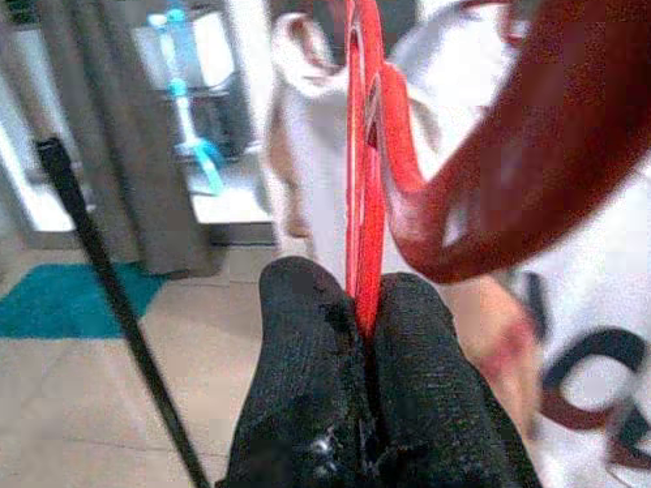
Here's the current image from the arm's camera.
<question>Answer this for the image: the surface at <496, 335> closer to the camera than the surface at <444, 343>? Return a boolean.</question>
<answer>false</answer>
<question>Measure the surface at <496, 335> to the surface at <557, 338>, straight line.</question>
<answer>The 3D distance between the surface at <496, 335> and the surface at <557, 338> comes to 134 mm.</answer>
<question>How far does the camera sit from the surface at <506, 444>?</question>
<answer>Relative to the camera, the surface at <506, 444> sits at a depth of 62 mm.</answer>
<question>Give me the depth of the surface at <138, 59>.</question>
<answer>The photo places the surface at <138, 59> at a depth of 1102 mm.</answer>
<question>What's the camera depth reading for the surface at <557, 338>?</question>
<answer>The estimated depth of the surface at <557, 338> from the camera is 361 mm.</answer>
